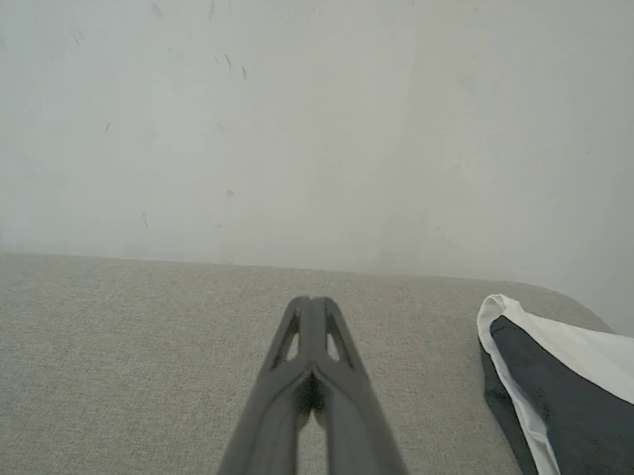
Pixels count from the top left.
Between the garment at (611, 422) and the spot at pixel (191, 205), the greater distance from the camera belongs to the spot at pixel (191, 205).
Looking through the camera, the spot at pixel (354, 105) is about 49 cm away.
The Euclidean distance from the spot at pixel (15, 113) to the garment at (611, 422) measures 68 cm.
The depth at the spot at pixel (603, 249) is 57 cm.
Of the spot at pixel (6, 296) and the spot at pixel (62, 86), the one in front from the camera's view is the spot at pixel (6, 296).
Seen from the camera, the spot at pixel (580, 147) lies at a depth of 51 cm.
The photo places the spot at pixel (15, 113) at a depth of 51 cm.
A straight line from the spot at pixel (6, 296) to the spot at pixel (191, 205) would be 25 cm long.
